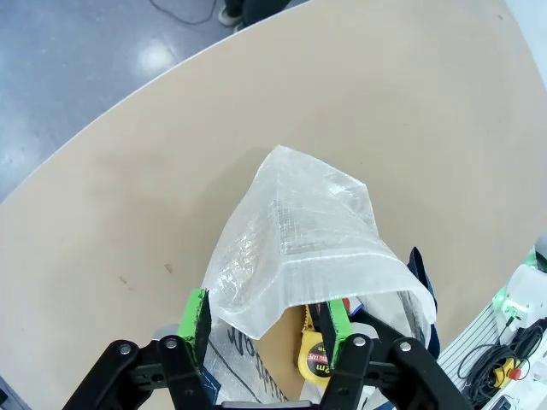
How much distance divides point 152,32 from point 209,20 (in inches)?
9.53

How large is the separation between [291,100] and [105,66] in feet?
3.514

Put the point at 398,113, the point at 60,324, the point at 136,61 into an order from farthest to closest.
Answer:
the point at 136,61 → the point at 398,113 → the point at 60,324

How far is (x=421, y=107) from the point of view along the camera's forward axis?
1.268ft

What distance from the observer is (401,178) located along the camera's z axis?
39.0cm

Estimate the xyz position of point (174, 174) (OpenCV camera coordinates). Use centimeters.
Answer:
(-10.3, -4.1, 33.5)

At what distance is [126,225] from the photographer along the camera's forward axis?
12.89 inches

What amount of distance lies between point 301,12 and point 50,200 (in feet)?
1.272

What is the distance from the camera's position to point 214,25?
111.3 cm

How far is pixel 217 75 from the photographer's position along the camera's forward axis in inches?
13.09

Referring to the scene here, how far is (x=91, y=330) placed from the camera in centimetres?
32.7

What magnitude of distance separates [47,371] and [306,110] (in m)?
0.499

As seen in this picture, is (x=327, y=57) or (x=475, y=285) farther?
(x=475, y=285)

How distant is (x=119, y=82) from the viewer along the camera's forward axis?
1062 mm

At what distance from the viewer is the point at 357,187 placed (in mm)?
375

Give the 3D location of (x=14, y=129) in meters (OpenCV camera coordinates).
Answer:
(-1.086, -0.352, 0.982)

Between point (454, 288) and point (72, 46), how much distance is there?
4.945ft

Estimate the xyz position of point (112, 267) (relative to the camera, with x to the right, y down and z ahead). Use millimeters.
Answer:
(-181, 66, 328)

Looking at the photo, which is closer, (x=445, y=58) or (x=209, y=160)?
(x=209, y=160)

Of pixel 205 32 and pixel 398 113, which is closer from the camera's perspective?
pixel 398 113

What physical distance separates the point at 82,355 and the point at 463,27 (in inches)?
30.59

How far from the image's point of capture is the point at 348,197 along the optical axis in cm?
36.8

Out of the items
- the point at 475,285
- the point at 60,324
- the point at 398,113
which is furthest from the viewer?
the point at 475,285
